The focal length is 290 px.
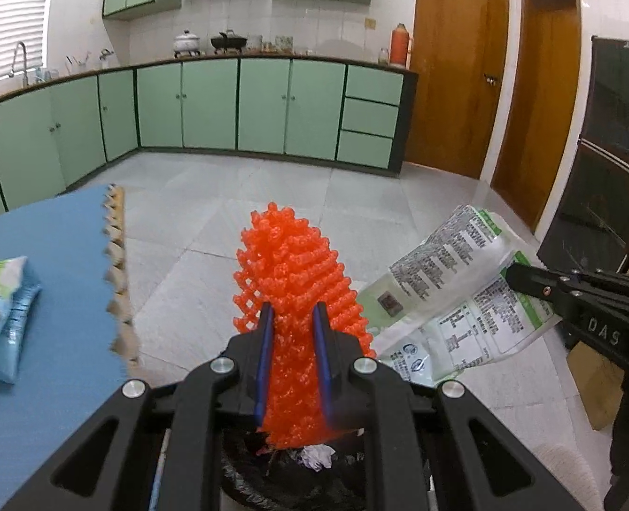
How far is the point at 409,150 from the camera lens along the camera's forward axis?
2321mm

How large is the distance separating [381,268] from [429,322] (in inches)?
36.39

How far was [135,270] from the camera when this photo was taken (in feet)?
2.992

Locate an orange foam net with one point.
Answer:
(297, 291)

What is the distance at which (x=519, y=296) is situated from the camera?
5.88 inches

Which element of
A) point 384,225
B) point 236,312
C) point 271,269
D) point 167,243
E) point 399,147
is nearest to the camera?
point 271,269

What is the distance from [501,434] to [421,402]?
0.085 feet

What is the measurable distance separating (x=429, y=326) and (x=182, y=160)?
6.948 ft

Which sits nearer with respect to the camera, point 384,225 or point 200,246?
point 200,246

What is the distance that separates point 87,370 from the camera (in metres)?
0.127

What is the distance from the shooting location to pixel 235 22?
70.47 inches

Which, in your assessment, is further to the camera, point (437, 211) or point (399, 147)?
point (399, 147)

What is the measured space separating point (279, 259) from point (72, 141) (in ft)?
6.587

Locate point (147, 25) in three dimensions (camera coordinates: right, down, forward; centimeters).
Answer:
(-157.2, -221.3, 175.5)

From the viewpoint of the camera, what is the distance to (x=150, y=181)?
1.548 metres

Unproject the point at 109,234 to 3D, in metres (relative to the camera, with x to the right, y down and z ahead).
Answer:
(-0.206, -0.019, 0.238)

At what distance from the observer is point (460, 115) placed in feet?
6.803

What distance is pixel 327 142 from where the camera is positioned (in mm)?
1853

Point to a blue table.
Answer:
(34, 380)
